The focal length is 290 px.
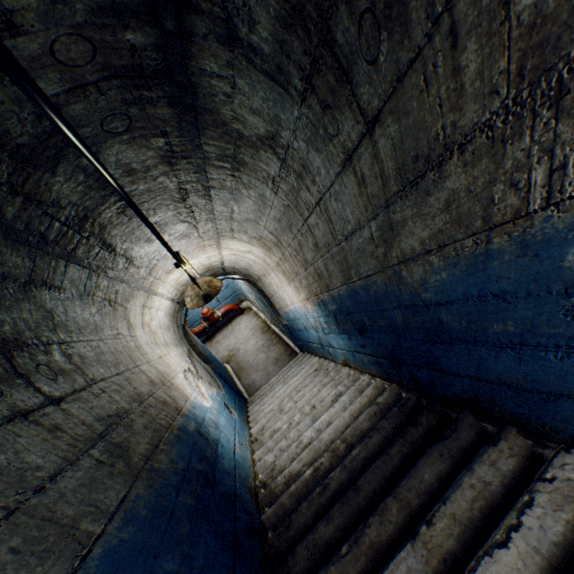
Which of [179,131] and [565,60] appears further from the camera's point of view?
[179,131]

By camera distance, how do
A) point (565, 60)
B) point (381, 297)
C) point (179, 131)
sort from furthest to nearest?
point (381, 297) → point (179, 131) → point (565, 60)

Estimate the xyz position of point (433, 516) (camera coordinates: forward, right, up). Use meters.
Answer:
(1.51, 0.77, -1.20)

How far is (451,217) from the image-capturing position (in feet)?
3.43

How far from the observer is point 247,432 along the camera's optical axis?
4.34 metres

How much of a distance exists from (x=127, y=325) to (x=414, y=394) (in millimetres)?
2577

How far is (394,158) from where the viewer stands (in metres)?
1.07

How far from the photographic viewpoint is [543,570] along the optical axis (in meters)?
1.12

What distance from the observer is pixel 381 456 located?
212 cm

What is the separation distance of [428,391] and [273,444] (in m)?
2.23

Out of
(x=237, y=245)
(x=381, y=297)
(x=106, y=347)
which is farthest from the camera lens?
(x=237, y=245)

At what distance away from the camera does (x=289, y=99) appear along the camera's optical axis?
1.13m

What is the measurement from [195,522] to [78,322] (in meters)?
1.35

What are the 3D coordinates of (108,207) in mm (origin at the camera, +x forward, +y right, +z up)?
(1515, -944, 419)

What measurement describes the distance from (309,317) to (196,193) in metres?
2.42

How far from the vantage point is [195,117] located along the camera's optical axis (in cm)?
123

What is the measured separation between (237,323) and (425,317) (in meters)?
7.75

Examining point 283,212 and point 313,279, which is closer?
point 283,212

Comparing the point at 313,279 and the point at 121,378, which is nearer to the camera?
the point at 121,378

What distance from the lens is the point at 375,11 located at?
75 centimetres

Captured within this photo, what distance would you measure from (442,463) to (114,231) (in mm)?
2466

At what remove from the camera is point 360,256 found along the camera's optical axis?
1752 millimetres

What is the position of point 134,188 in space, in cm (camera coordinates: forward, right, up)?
(155, -82, 53)
